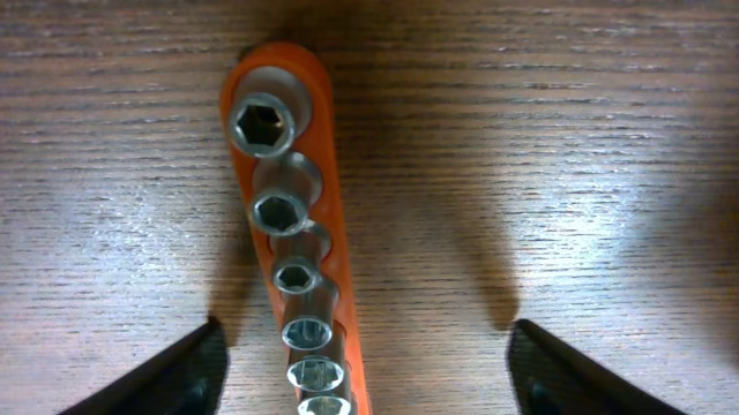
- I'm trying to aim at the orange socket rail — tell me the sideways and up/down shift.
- left 0.012 m, then up 0.068 m
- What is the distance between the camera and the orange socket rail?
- 0.054 m
